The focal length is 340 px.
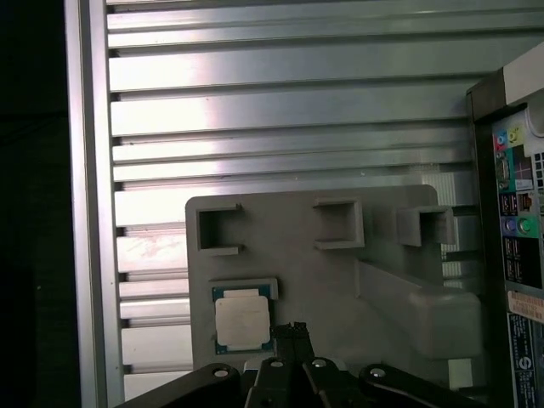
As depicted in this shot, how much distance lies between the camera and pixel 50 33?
1116 millimetres

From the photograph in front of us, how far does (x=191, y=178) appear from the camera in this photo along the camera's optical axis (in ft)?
0.972

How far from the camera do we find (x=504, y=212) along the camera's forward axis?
0.896 ft

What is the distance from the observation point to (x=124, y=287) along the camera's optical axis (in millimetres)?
292

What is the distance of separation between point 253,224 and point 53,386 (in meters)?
1.213

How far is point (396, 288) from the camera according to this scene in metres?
0.190

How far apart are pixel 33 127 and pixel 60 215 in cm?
30.3

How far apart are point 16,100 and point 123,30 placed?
1088 mm

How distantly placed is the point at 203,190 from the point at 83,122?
0.401ft

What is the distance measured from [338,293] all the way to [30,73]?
4.238 ft

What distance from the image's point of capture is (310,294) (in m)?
0.287

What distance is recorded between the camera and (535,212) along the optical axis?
0.794 ft

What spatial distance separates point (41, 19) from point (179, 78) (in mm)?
1185

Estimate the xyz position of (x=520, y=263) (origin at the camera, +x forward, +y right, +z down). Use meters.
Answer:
(0.259, 0.195, 0.044)

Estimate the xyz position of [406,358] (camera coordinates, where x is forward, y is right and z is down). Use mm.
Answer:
(287, 117, 129)

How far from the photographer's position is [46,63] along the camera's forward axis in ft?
3.640

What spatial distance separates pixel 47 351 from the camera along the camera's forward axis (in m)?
1.099

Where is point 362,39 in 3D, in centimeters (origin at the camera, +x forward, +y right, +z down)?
(30.1, 8.3, -15.1)
